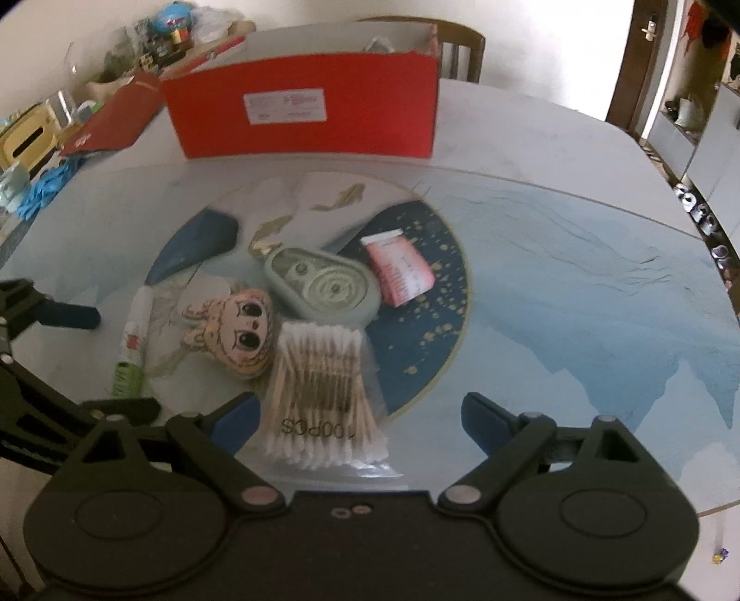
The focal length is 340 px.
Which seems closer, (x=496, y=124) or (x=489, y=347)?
(x=489, y=347)

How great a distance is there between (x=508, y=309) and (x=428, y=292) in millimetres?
53

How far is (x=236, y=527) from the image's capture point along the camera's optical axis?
0.047m

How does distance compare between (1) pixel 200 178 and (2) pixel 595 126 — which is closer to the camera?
(1) pixel 200 178

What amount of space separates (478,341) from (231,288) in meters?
0.158

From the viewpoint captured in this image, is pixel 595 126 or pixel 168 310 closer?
pixel 168 310

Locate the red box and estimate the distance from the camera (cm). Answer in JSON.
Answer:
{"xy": [300, 109], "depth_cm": 27.1}

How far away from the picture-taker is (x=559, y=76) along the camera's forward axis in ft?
2.625

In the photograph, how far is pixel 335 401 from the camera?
15.6cm

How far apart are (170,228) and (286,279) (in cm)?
15.1

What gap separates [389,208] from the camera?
26.1 centimetres

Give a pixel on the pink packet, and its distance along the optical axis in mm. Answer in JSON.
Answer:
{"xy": [400, 271], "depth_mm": 196}

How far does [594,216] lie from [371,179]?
0.210m

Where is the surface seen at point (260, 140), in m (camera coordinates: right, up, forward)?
(-0.104, 0.181, 0.307)

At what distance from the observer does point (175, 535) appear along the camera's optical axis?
4.1cm

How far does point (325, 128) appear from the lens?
0.289 metres

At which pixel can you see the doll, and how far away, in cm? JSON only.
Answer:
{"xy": [238, 328], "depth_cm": 17.4}

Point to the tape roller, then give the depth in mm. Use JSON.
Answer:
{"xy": [321, 282], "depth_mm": 205}

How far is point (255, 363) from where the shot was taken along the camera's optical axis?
0.569 ft

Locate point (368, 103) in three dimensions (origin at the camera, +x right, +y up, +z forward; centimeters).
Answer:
(0.5, 18.6, 25.8)

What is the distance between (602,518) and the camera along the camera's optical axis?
4.2 centimetres

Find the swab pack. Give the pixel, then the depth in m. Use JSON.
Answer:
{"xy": [323, 389], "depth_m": 0.159}
